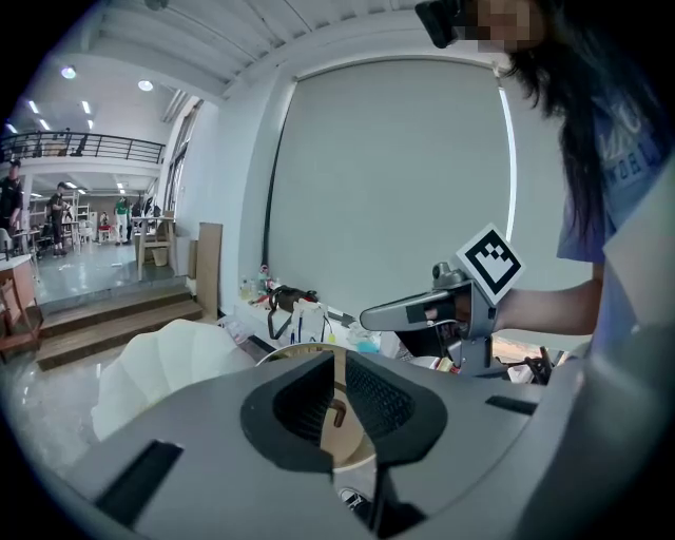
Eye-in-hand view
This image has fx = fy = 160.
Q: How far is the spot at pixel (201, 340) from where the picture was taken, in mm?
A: About 614 millimeters.
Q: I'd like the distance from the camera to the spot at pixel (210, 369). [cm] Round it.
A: About 56 centimeters.
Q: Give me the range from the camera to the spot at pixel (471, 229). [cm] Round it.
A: About 69 centimeters.
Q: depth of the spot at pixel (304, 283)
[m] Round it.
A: About 1.22 meters.
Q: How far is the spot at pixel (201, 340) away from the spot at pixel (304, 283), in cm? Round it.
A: About 77 centimeters.
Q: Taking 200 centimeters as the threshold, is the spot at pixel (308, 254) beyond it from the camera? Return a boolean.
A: False
